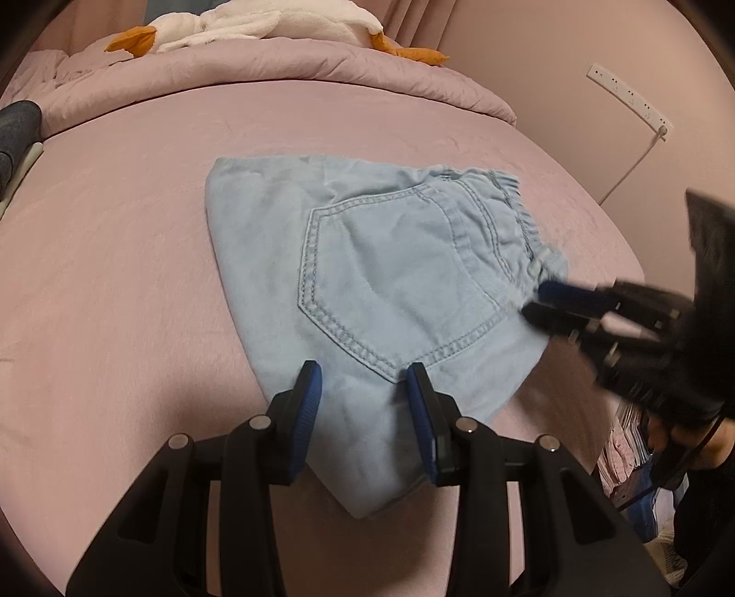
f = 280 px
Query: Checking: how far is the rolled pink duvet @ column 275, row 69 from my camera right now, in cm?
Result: Roughly 35 centimeters from the viewpoint.
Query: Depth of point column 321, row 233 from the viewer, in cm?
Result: Estimated at 15 centimeters.
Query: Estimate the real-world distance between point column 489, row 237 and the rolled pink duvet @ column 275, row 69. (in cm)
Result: Estimated: 46 centimeters.
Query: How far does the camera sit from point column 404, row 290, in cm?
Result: About 15 centimeters from the camera.
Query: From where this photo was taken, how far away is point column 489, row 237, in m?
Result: 0.18 meters.
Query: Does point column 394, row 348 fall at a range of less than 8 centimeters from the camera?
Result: no
